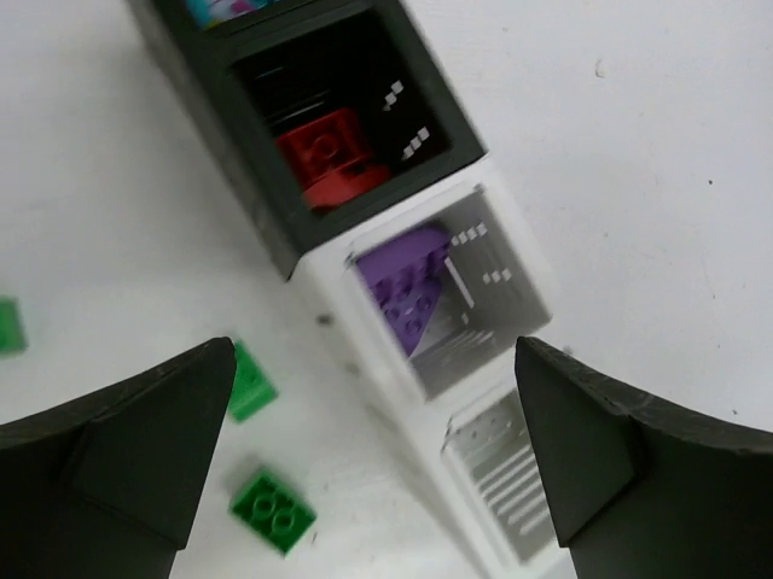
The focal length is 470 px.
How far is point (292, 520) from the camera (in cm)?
29.7
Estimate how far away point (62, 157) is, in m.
0.298
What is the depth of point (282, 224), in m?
0.204
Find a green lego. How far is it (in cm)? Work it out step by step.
Position in the image: (267, 503)
Edge pixels: (245, 487), (303, 534)
Size in pixels = sqrt((303 - 245)^2 + (534 - 487)^2) = 75 px
Real size ≈ 4.8 cm
Depth = focal length * real size / size in pixels = 470 * 4.8 / 75 = 30.1 cm
